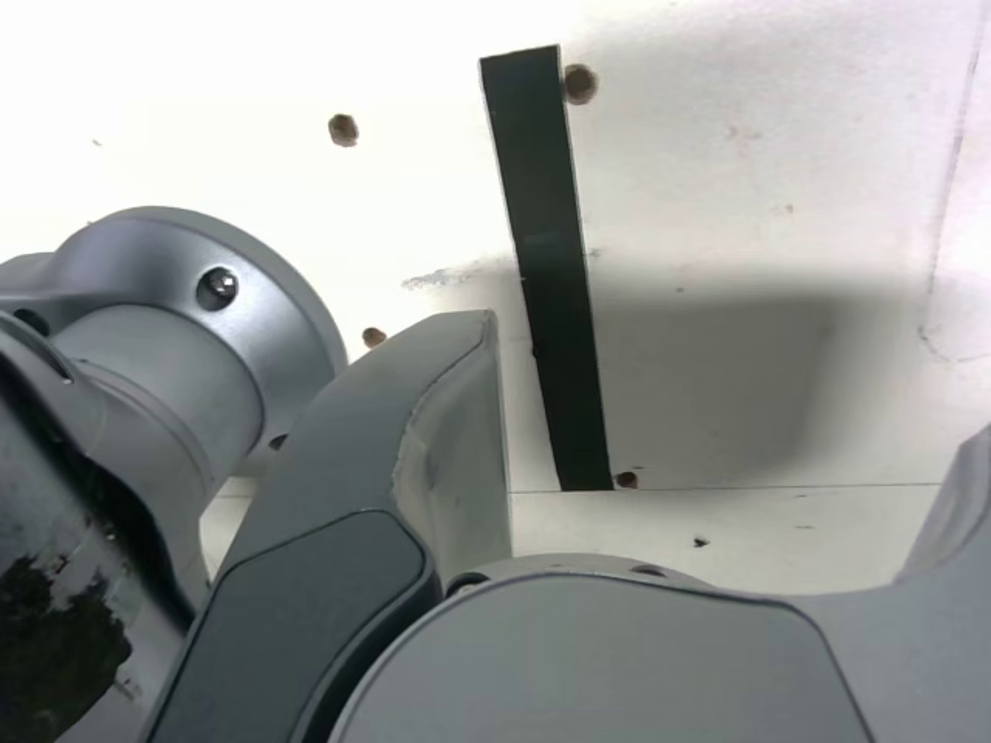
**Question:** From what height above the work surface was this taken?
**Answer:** It's 165 mm up.

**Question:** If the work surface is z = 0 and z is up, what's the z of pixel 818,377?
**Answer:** Its height is 0 mm.

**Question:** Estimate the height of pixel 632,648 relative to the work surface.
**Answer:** Its height is 133 mm.

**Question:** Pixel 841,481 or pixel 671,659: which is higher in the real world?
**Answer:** It's pixel 671,659.

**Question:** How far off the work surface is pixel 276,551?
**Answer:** It's 123 mm up.

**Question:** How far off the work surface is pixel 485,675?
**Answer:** Its height is 137 mm.

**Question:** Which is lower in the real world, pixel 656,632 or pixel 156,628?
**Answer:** It's pixel 156,628.

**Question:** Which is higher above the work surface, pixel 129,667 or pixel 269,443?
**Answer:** It's pixel 129,667.

